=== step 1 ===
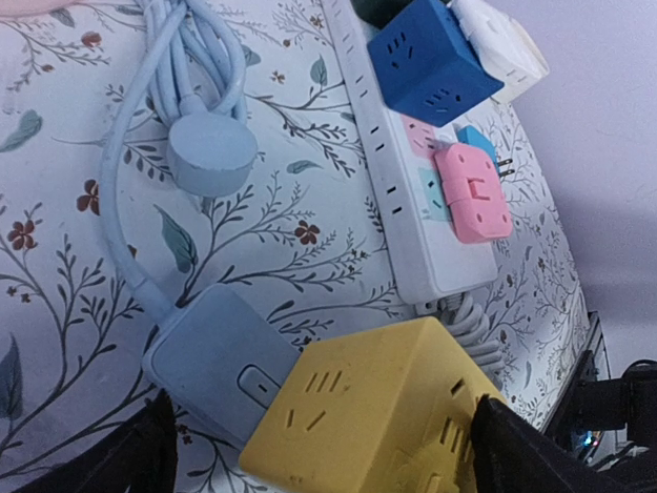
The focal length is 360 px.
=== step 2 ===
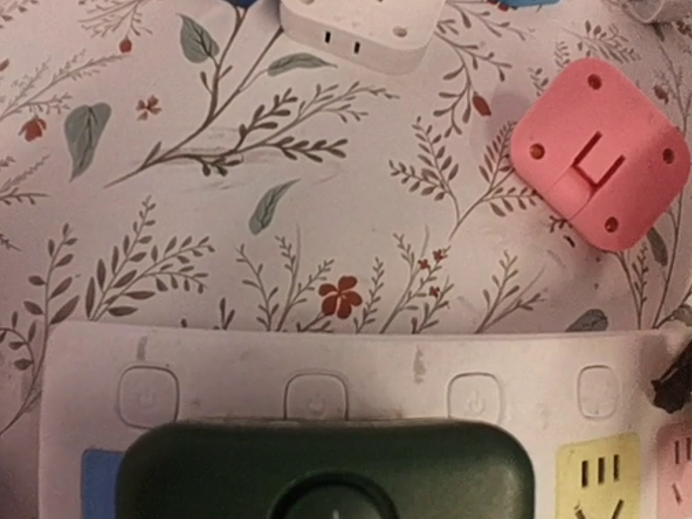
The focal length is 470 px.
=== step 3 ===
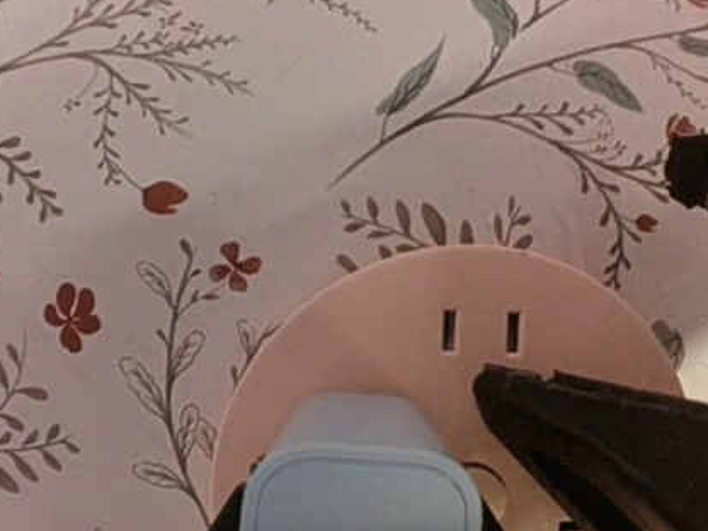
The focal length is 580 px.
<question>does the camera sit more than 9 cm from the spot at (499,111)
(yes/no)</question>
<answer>Yes</answer>
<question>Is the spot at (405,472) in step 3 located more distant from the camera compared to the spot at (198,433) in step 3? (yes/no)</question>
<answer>No</answer>
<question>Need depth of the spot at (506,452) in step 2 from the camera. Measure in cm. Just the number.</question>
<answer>5.5</answer>
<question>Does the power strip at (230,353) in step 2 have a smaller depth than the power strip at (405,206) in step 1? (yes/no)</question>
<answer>Yes</answer>
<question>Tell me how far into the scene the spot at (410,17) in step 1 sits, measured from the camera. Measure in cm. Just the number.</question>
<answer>18.5</answer>
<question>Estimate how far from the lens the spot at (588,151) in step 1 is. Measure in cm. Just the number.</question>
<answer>43.5</answer>
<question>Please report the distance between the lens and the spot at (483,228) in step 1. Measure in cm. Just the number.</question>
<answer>20.3</answer>
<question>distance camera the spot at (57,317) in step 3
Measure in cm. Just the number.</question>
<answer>13.8</answer>
